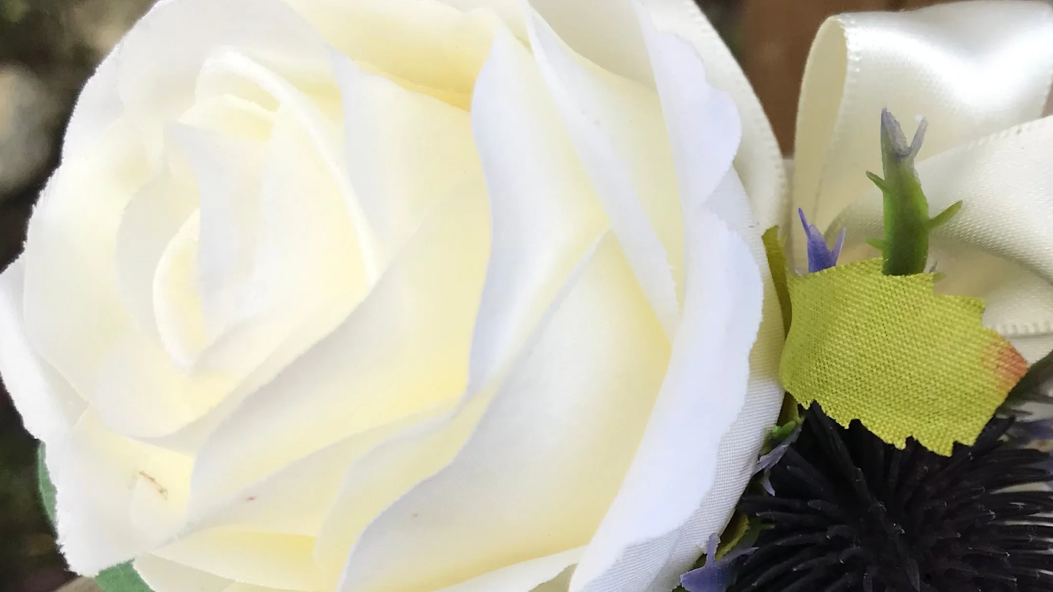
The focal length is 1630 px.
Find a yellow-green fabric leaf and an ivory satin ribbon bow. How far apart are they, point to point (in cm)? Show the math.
Yellow-green fabric leaf: at (896, 355), depth: about 15.9 cm
Ivory satin ribbon bow: at (1009, 171), depth: about 17.5 cm
Difference in the image plane: about 2.5 cm
Depth difference = 17.5 - 15.9 = 1.6 cm
Straight-line distance = sqrt(difference in the image plane^2 + depth difference^2) = sqrt(2.5^2 + 1.6^2) = 3.0 cm
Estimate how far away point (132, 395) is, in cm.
15.2
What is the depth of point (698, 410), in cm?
14.2
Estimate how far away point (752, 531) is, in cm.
16.8
